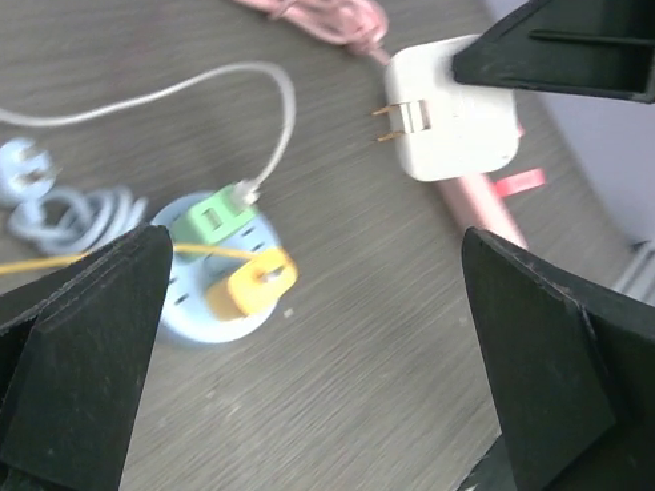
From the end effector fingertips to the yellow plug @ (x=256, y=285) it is 16.8 centimetres.
